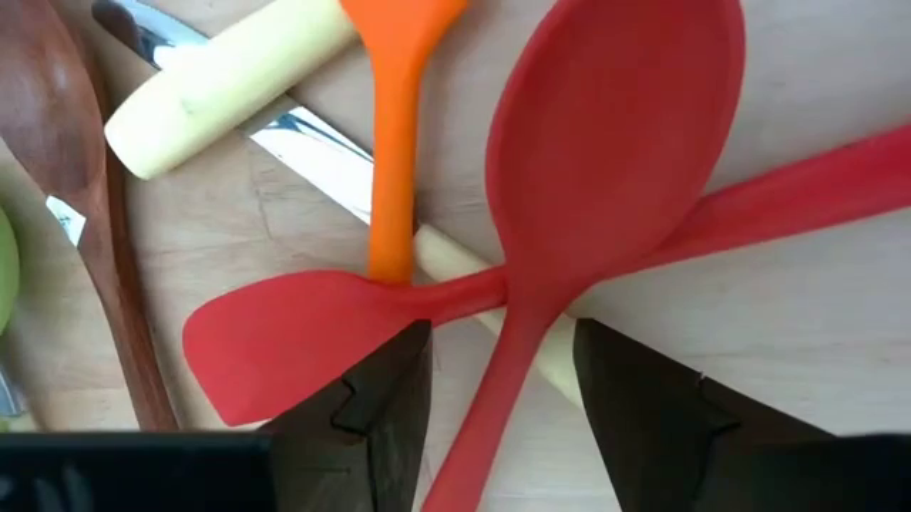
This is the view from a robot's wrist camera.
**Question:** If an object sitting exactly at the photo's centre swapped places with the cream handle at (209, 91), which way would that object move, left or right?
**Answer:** Left.

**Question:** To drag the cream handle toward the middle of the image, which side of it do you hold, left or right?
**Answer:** Right.

